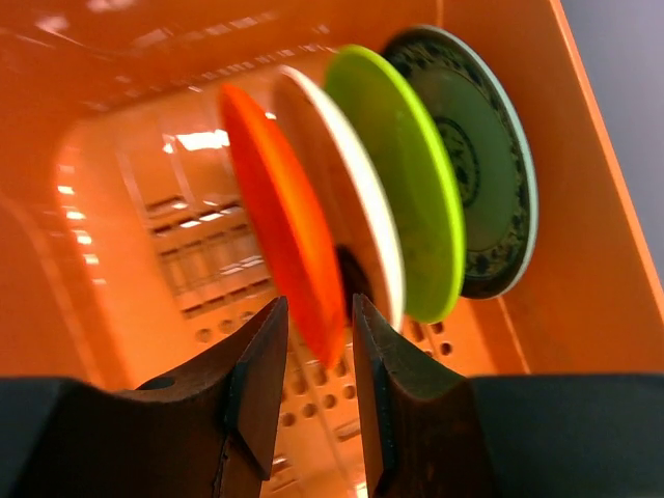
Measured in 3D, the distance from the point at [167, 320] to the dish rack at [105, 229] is 70 mm.
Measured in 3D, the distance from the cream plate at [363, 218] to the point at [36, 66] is 184 mm.
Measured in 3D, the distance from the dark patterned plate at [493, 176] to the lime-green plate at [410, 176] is 49 mm.
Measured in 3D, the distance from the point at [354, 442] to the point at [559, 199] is 206 mm.
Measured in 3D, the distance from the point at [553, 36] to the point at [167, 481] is 197 mm.
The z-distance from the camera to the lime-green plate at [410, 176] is 173 mm.
